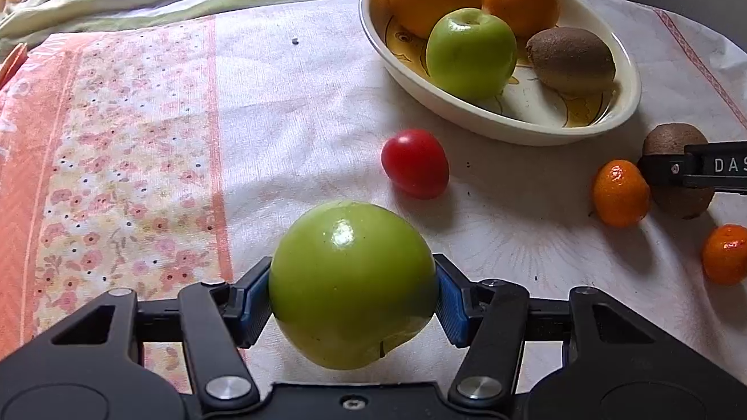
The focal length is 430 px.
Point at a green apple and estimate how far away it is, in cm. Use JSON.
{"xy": [352, 273], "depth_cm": 11.3}
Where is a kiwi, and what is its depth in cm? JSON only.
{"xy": [571, 60], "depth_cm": 24.3}
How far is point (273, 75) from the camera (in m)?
0.27
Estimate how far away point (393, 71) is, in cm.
23.2
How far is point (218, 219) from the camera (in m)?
0.20
